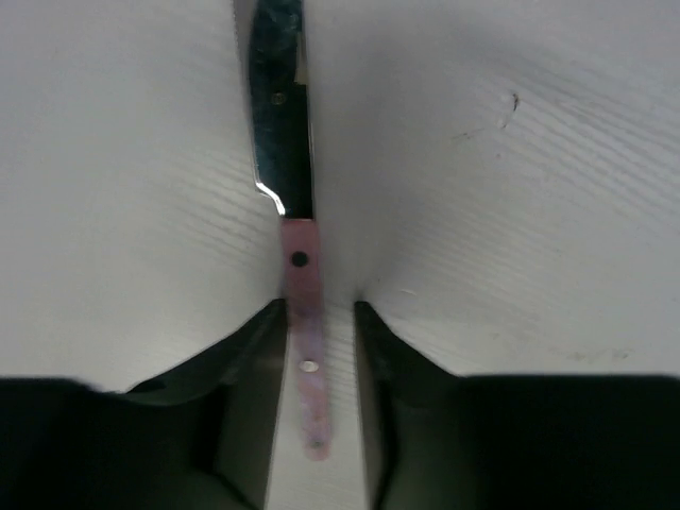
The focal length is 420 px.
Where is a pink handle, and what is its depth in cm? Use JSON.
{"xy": [299, 233], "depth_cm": 13.3}
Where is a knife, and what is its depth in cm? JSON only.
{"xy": [272, 53], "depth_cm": 10.7}
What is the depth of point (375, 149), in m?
0.121
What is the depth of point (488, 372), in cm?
16.3
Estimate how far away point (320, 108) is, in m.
0.116
